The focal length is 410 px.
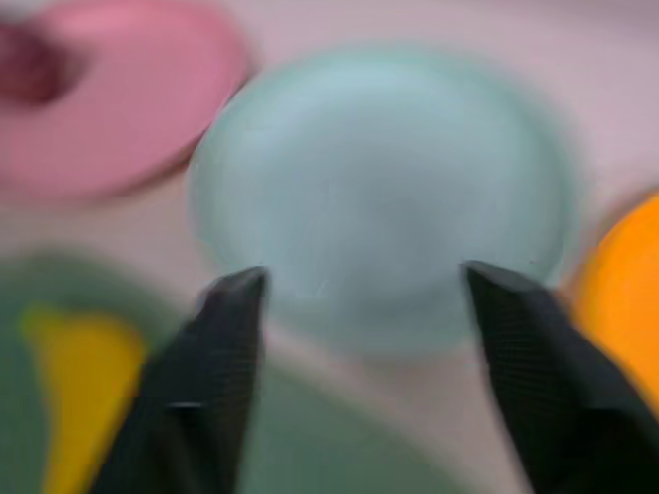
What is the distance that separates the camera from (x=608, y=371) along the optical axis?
62mm

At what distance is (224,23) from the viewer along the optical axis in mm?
312

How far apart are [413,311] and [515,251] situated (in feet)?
0.189

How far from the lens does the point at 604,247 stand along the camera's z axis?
0.639ft

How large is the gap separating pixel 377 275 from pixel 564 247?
0.289 ft

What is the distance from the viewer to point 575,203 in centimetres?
20.6

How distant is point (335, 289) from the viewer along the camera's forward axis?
0.666 feet

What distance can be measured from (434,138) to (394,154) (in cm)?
2.7

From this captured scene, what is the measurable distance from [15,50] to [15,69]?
0.012 meters

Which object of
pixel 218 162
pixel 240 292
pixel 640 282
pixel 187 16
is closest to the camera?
pixel 240 292

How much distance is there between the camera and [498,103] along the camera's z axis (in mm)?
239

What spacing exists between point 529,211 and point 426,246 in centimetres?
5.4

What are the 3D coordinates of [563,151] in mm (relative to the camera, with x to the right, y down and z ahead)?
(136, -56, 240)

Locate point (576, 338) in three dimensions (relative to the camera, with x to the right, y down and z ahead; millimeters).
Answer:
(40, 15, 67)

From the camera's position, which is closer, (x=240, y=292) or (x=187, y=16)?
(x=240, y=292)

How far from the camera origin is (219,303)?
0.254ft

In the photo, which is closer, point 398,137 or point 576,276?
point 576,276

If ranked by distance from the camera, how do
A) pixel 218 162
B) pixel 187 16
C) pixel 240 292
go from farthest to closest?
pixel 187 16 > pixel 218 162 > pixel 240 292

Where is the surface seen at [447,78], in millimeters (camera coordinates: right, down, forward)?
(73, -104, 253)

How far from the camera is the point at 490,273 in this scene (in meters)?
0.092

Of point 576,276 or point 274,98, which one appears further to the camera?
point 274,98

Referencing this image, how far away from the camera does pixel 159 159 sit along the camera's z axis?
9.77 inches

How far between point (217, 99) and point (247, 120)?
36 mm
